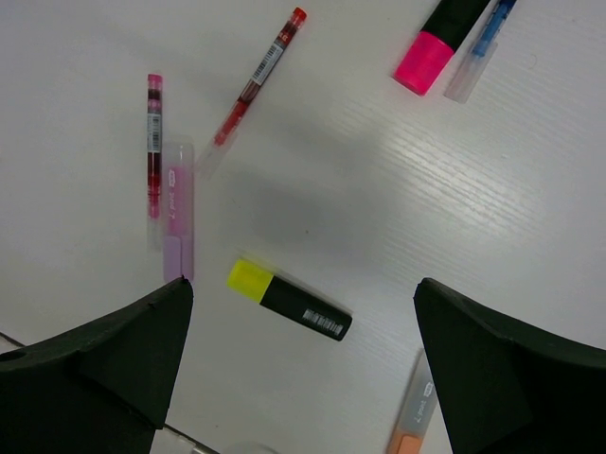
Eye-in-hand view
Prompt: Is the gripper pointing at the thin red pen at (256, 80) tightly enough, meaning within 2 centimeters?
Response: No.

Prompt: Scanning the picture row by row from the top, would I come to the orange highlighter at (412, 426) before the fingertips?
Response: No.

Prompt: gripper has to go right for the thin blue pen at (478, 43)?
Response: Yes.

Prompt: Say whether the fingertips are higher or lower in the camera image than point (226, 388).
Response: Higher.

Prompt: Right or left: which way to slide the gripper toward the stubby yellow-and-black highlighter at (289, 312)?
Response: left

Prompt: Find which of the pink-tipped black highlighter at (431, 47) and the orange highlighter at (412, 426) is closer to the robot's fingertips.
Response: pink-tipped black highlighter

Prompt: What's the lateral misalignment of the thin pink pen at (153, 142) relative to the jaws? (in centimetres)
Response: 11.8 to the left

